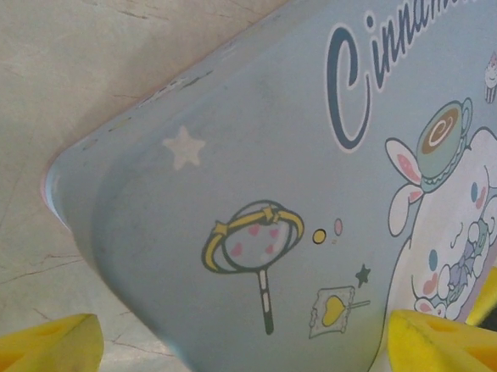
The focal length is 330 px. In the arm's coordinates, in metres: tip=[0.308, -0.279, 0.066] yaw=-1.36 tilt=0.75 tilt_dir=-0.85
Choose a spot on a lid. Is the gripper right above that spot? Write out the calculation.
Lid: at (252, 195)
Spot straight below the gripper: (241, 330)
Gap right in the image ≈ -0.009 m (measured parallel to the ground, though from here the point appears right of the landing spot)
Gap up in the image ≈ 0.039 m
Image right, in the arm's axes = (cos(yaw), sin(yaw)) = (cos(-1.36), sin(-1.36)) = (0.209, -0.978)
Image up, in the arm's axes = (-sin(yaw), cos(yaw)) = (0.978, 0.209)
Move = gap right × image right + gap up × image up = -0.009 × (0.209, -0.978) + 0.039 × (0.978, 0.209) = (0.036, 0.017) m
Goal = tip + move = (0.308, -0.279) + (0.036, 0.017) = (0.344, -0.262) m
Length of the move = √(0.036² + 0.017²) = 0.040 m
Lined up (within 0.02 m)? 0.040 ≥ 0.02, so no
